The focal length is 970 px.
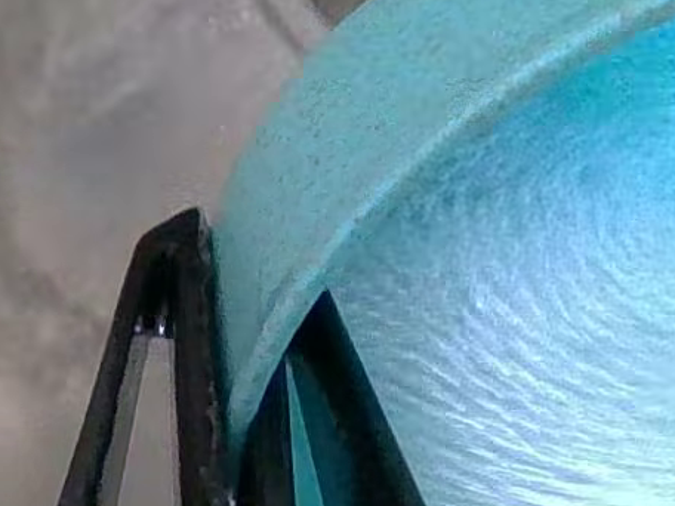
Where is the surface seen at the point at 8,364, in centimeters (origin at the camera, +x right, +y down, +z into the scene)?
(-12.7, 4.3, 35.8)

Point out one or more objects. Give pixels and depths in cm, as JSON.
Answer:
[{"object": "teal-blue bowl", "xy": [662, 341], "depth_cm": 18.8}]

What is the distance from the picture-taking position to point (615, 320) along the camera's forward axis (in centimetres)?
18.5

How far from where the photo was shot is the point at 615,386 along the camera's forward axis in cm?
18.7

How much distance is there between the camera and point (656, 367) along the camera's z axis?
188mm

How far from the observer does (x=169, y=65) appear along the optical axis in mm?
362

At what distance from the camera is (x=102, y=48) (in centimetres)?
35.1

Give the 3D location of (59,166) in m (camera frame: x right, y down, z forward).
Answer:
(-0.104, -0.033, 0.353)

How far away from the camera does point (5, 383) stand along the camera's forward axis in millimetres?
359

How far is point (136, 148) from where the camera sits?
1.191ft

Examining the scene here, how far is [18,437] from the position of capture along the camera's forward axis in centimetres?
36.4
